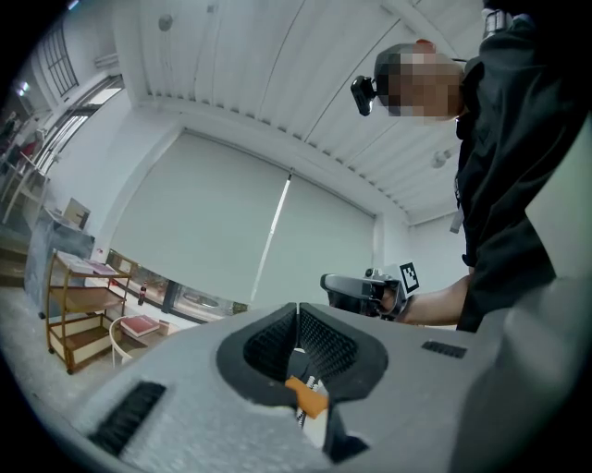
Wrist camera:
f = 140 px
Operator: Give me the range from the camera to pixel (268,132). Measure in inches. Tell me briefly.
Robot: From where the picture was taken, pixel (268,132) is about 62.1 in away.
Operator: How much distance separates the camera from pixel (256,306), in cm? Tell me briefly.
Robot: The distance from the camera to pixel (256,306) is 134.0 cm.
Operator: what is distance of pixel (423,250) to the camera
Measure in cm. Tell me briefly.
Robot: The camera sees pixel (423,250) at a depth of 215.7 cm.
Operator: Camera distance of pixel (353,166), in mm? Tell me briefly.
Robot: From where the picture was taken, pixel (353,166) is about 1933 mm away.
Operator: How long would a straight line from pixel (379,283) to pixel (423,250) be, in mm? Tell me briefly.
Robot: A straight line from pixel (379,283) to pixel (423,250) would be 3052 mm long.
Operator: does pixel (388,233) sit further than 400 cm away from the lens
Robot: no
